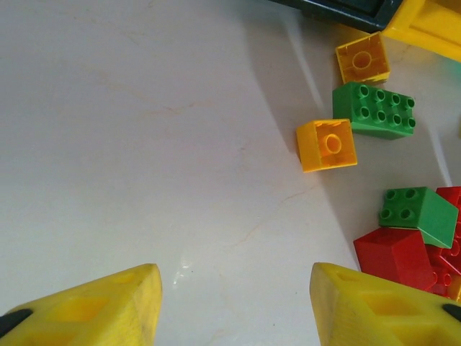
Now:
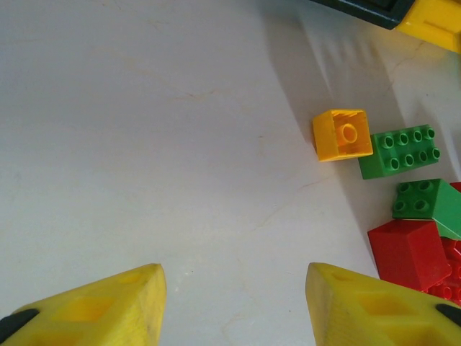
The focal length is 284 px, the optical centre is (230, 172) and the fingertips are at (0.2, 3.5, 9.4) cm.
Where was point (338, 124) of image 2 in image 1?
[322, 135]
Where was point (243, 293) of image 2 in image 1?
[226, 308]
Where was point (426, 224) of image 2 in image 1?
[411, 233]
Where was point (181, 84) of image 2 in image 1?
[159, 98]
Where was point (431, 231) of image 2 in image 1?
[416, 240]
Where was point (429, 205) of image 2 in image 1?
[414, 214]
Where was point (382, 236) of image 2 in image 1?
[369, 245]
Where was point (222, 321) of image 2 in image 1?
[205, 339]
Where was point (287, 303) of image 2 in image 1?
[272, 317]
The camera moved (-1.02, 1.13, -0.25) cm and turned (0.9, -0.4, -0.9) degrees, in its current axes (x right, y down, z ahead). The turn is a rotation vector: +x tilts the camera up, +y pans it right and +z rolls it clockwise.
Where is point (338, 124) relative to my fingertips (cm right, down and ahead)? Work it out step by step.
Match in image 1: (322, 135)
Lens distortion: small
With the camera's turn undone = (322, 135) rotated by (-0.9, 0.4, 0.9) degrees = (325, 141)
Parallax in y = 141 - 124 = 17 px
Pixels from centre = 141 - 172 = -31 px
Depth = (focal length * move down - pixels from centre * move ahead) / parallax = (284 * 1.13 - (-31) * (-0.25)) / 17 = (320.92 - 7.75) / 17 = 313.17 / 17 = 18.4 cm
Right of the camera = (x - centre x) * depth / focal length = (338 - 230) * 18.4 / 284 = 7.0 cm
Down from the camera = (y - centre y) * depth / focal length = (124 - 172) * 18.4 / 284 = -3.1 cm
Offset = (right, down, depth) - fingertips = (7.0, -3.1, 18.4) - (0.2, 3.5, 9.4) = (6.8, -6.6, 9.0) cm
Between the fingers? no
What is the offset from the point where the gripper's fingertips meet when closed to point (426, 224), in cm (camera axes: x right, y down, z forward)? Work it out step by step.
Match in image 1: (411, 233)
Lens distortion: small
With the camera's turn undone = (411, 233) rotated by (-0.9, 0.4, 0.9) degrees = (413, 241)
Parallax in y = 241 - 224 = 17 px
Pixels from centre = 241 - 172 = 69 px
Depth = (focal length * move down - pixels from centre * move ahead) / parallax = (284 * 1.13 - 69 * (-0.25)) / 17 = (320.92 - (-17.25)) / 17 = 338.17 / 17 = 19.9 cm
Right of the camera: about 13.9 cm
Down from the camera: about 3.7 cm
Offset = (right, down, depth) - fingertips = (13.9, 3.7, 19.9) - (0.2, 3.5, 9.4) = (13.7, 0.2, 10.5) cm
Between the fingers? no
